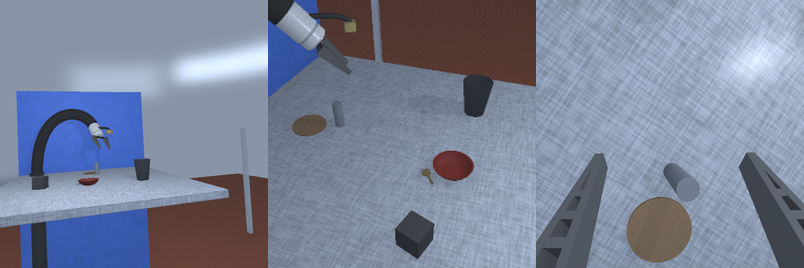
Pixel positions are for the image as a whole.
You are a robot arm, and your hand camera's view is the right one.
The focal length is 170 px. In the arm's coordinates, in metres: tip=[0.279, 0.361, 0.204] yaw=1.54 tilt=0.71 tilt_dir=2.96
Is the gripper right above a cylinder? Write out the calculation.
Cylinder: pixel (681, 182)
Where the gripper would land if it went straight down: (647, 140)
Error right in the picture ≈ 0.029 m
Error up in the picture ≈ -0.038 m
Picture right, in the arm's axes = (cos(yaw), sin(yaw)) = (cos(1.54), sin(1.54)) = (0.031, 1.000)
Picture up, in the arm's axes = (-sin(yaw), cos(yaw)) = (-1.000, 0.031)
Move = error right × picture right + error up × picture up = 0.029 × (0.031, 1.000) + (-0.038) × (-1.000, 0.031) = (0.039, 0.028) m
Target = tip + move = (0.279, 0.361) + (0.039, 0.028) = (0.318, 0.389) m
Length of the move = √(0.039² + 0.028²) = 0.048 m
Lined up (within 0.02 m)? 0.048 ≥ 0.02, so no
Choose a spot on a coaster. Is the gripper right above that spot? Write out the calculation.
Coaster: pixel (659, 229)
Where the gripper would land if it went straight down: (647, 140)
Error right in the picture ≈ 0.015 m
Error up in the picture ≈ -0.130 m
Picture right, in the arm's axes = (cos(yaw), sin(yaw)) = (cos(1.54), sin(1.54)) = (0.031, 1.000)
Picture up, in the arm's axes = (-sin(yaw), cos(yaw)) = (-1.000, 0.031)
Move = error right × picture right + error up × picture up = 0.015 × (0.031, 1.000) + (-0.130) × (-1.000, 0.031) = (0.130, 0.011) m
Target = tip + move = (0.279, 0.361) + (0.130, 0.011) = (0.409, 0.372) m
Length of the move = √(0.130² + 0.011²) = 0.130 m
Lined up (within 0.02 m)? 0.130 ≥ 0.02, so no
